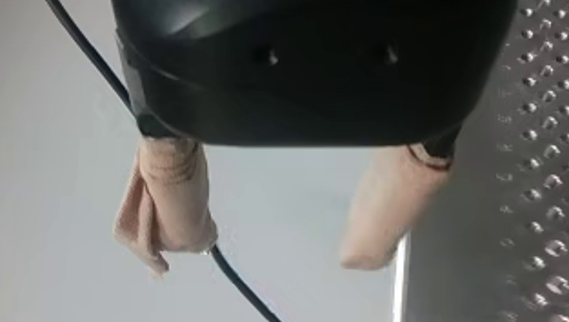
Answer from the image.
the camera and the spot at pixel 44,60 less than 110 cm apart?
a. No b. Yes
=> b. Yes
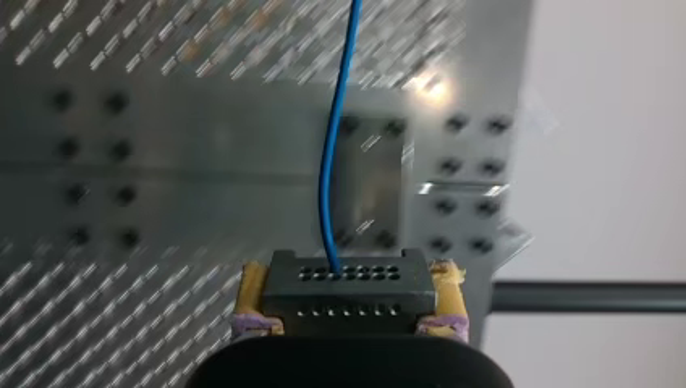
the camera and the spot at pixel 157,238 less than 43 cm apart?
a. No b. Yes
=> b. Yes
